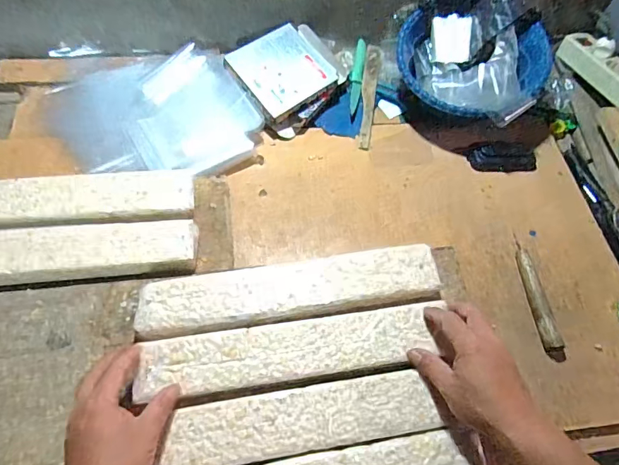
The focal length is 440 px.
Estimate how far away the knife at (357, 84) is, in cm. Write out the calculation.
Edges: (361, 38), (351, 120)
Physical size parallel to the image plane: about 14.8 cm
Size in the image = sqrt((361 - 351)^2 + (120 - 38)^2) = 83 px
Depth = focal length * physical size / size in the image = 440 * 14.8 / 83 = 78.5 cm
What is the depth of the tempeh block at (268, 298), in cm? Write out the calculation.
Edges: (136, 314), (437, 270)
Physical size parallel to the image plane: about 37.8 cm
Size in the image = sqrt((437 - 136)^2 + (314 - 270)^2) = 304 px
Depth = focal length * physical size / size in the image = 440 * 37.8 / 304 = 54.7 cm
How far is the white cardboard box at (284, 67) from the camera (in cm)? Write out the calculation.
Edges: (248, 92), (323, 44)
Physical size parallel to the image plane: about 14.9 cm
Size in the image = sqrt((323 - 248)^2 + (92 - 44)^2) = 89 px
Depth = focal length * physical size / size in the image = 440 * 14.9 / 89 = 73.7 cm
